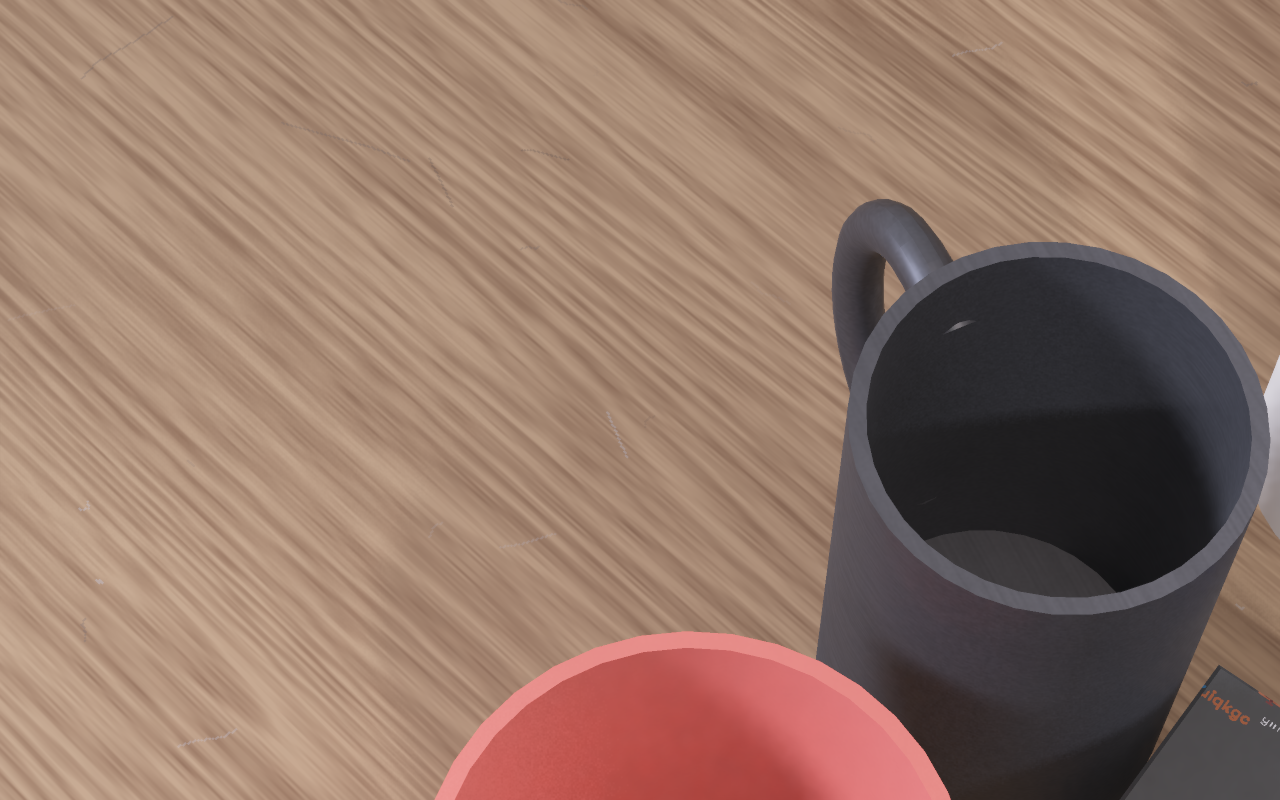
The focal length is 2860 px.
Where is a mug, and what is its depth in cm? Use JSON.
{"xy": [1032, 486], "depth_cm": 55.9}
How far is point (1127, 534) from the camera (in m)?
0.551
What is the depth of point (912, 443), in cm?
53.2
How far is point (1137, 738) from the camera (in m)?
0.521
